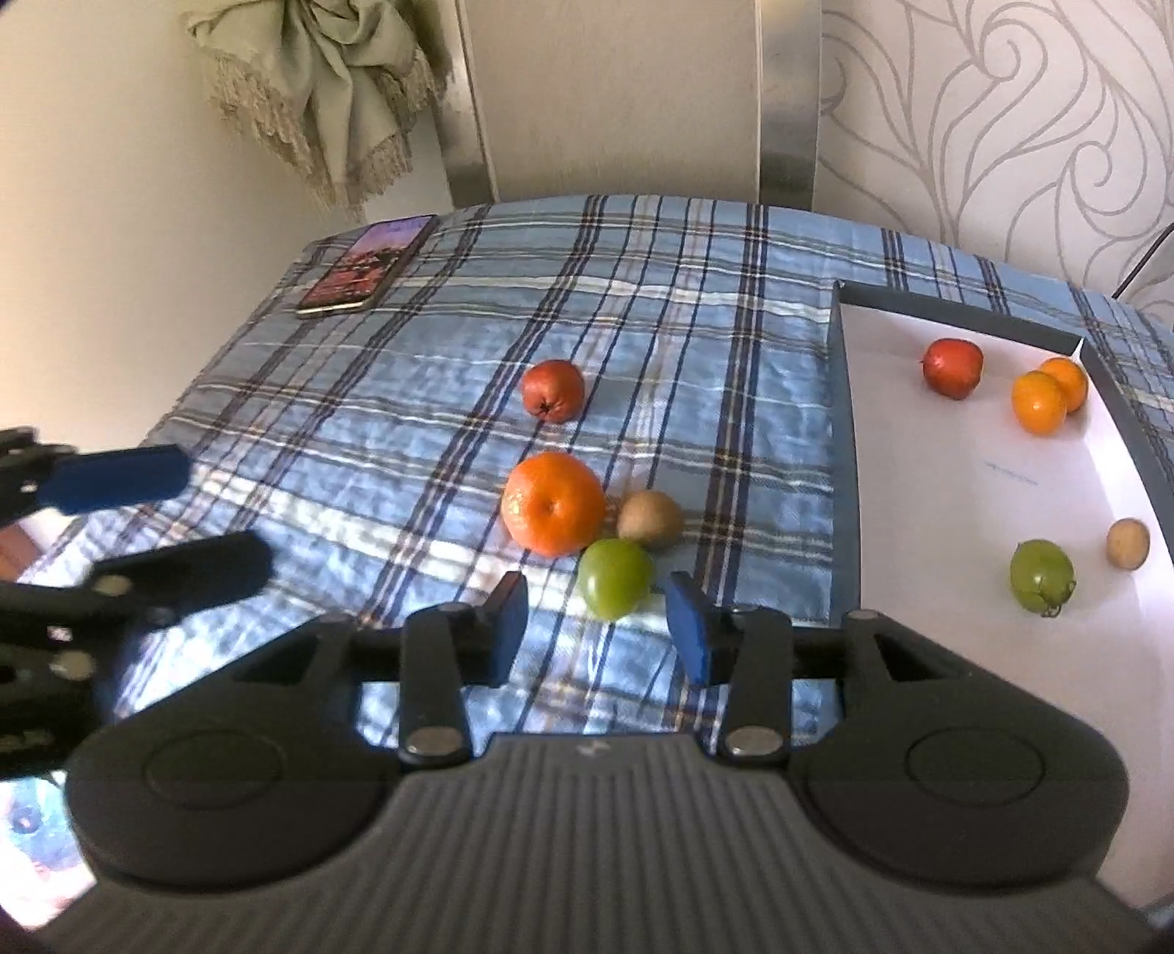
Which side of the image would the green fruit at (1041,568) move toward on its way to the red fruit at (552,385), the left or the right? left
To get to the red fruit at (552,385), which way along the depth axis does the green fruit at (1041,568) move, closer to the camera or farther from it? farther
right or left: where does the green fruit at (1041,568) have to go to get to the phone at (356,279)? left
Destination is the red fruit at (552,385). Moving the phone at (356,279) there: closer to the camera or farther from the camera? closer
Would a person carrying the red fruit at (552,385) over to the white tray at (955,481) have to move it toward the right or the left side of the photo? right
Should the phone at (356,279) go down or up in the frame in order to reach the green fruit at (1041,568)? down
